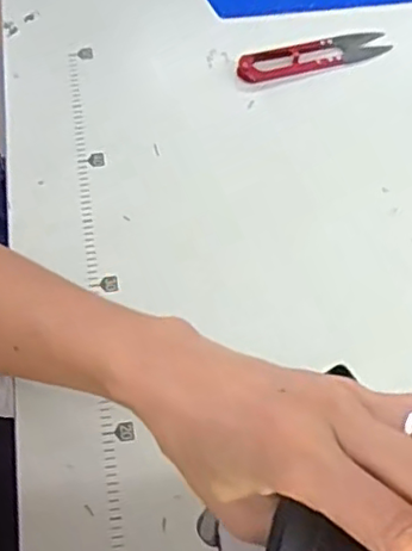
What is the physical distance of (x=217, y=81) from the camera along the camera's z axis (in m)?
0.557

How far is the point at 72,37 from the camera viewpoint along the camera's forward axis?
56.4 centimetres

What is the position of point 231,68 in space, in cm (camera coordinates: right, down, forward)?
(1.8, -15.7, 56.7)

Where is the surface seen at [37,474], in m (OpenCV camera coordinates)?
(-0.099, 0.117, 0.411)

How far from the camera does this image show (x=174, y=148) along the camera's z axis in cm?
52.7

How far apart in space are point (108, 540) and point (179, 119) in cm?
29.8

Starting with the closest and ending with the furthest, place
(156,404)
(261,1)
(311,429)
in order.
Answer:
1. (311,429)
2. (156,404)
3. (261,1)

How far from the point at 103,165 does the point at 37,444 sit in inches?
8.23

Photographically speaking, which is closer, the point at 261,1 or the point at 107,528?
the point at 107,528

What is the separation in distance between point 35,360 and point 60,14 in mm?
344

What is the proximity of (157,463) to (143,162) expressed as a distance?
0.218 meters

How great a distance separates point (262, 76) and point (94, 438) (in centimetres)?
30.3

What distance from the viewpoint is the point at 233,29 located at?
584 mm

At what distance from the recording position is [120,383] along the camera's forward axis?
0.306m

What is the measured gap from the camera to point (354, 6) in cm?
60.8

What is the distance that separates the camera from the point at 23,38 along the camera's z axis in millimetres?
566

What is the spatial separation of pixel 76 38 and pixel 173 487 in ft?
1.148

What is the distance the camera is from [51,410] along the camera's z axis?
1.411 feet

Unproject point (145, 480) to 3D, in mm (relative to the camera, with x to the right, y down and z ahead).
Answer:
(-35, 120, 416)

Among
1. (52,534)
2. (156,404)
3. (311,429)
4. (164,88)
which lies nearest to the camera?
(311,429)

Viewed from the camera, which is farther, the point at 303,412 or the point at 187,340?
the point at 187,340

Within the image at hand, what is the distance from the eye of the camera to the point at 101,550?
39.6 centimetres

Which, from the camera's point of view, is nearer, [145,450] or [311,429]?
[311,429]
